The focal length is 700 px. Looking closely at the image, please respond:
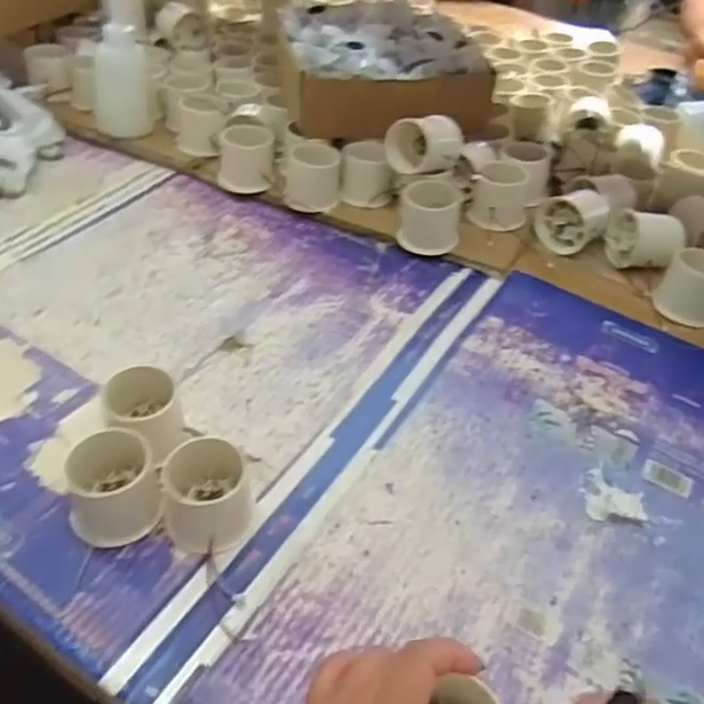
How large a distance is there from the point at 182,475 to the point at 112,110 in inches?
19.03

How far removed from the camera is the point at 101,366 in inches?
21.87

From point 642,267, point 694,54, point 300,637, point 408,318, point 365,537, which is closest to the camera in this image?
point 300,637

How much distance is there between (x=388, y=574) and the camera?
445mm

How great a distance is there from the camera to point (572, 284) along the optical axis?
651 mm

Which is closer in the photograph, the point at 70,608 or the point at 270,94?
the point at 70,608

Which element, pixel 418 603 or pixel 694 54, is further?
pixel 694 54

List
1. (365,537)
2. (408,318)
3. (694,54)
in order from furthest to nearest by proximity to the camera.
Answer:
(694,54)
(408,318)
(365,537)

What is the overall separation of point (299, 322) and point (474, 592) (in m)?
0.27

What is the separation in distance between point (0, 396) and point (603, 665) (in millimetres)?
446

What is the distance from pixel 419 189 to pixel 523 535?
0.33 m

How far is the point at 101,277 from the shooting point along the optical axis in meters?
0.62

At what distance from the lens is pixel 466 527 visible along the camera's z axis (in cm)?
46.8

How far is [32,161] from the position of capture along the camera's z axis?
734 mm

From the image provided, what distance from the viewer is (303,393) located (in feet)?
1.78

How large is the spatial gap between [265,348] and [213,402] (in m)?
0.07

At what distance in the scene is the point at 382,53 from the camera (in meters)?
0.69

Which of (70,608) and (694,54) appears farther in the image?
(694,54)

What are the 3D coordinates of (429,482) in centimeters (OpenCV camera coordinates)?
(5.5, 9.2, 49.7)

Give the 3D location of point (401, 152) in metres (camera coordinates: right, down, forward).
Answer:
(0.047, -0.191, 0.661)

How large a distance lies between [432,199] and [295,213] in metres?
0.15

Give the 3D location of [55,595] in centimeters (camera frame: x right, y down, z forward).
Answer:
(-17.3, 14.2, 41.9)

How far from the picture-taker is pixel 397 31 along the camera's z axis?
0.71 meters
